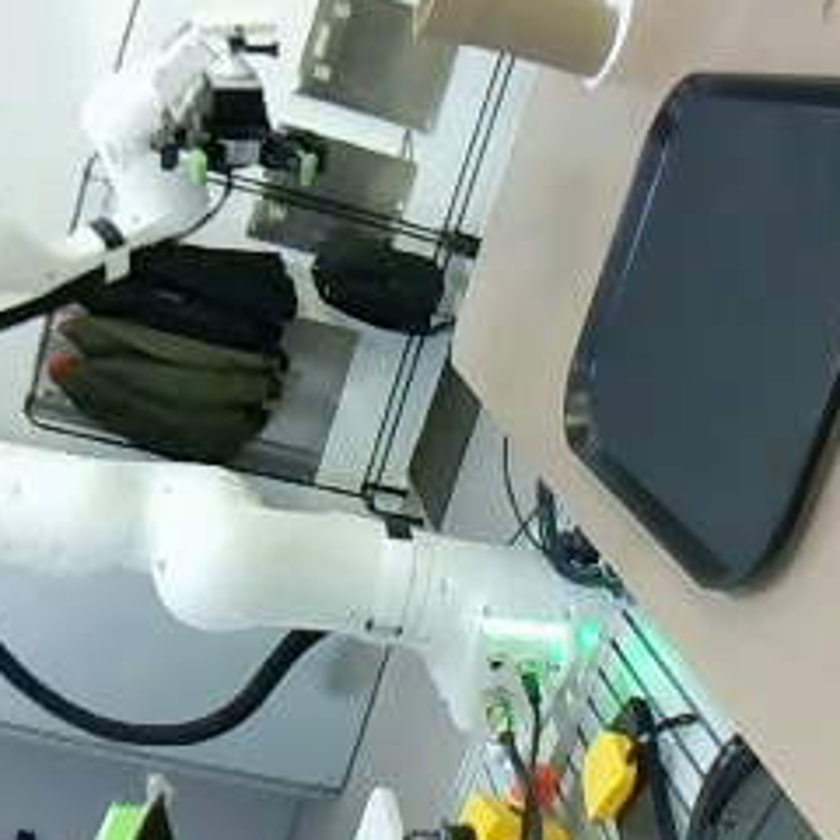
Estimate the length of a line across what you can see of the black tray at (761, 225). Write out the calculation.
Physical size: about 26.3 cm
Edges: (657, 536), (814, 79)
Apparent size = sqrt((814 - 657)^2 + (536 - 79)^2) = 483 px
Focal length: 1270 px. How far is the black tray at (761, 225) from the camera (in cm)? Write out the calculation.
Distance = focal length * physical size / apparent size = 1270 * 26.3 / 483 = 69.2 cm
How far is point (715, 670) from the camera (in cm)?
62.3
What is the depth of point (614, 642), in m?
1.070
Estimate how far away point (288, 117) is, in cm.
414.3
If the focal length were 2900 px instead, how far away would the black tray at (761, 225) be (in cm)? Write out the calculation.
Distance = focal length * physical size / apparent size = 2900 * 26.3 / 483 = 157.9 cm
